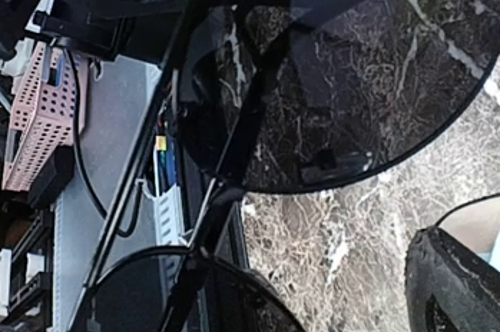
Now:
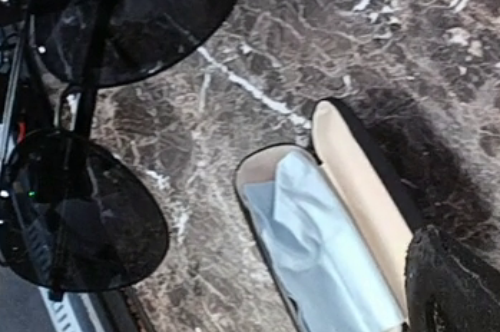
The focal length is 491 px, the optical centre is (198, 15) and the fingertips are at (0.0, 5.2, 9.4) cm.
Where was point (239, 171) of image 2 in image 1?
[441, 221]
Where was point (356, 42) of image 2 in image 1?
out of view
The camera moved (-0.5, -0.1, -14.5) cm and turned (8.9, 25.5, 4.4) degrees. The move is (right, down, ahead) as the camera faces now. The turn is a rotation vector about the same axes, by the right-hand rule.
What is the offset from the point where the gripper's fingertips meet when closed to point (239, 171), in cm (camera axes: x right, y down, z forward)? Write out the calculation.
Match in image 1: (441, 221)
Lens distortion: too large to triangulate
Depth by eye ≈ 30.6 cm
Right of the camera ≈ 2.7 cm
Down from the camera ≈ 10.0 cm
Offset = (right, down, depth) - fingertips = (2.7, 10.0, 30.6) - (0.0, 5.2, 9.4) = (2.7, 4.8, 21.2) cm
If I closed now, would that point be between the fingertips? no
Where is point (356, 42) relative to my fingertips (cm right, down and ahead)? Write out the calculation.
Match in image 1: out of view, so can't triangulate
Depth by eye ≈ 33.2 cm
Right of the camera ≈ 11.0 cm
Down from the camera ≈ 1.9 cm
Offset = (right, down, depth) - fingertips = (11.0, 1.9, 33.2) - (0.0, 5.2, 9.4) = (11.0, -3.3, 23.8) cm
If I closed now, would that point be between the fingertips? no
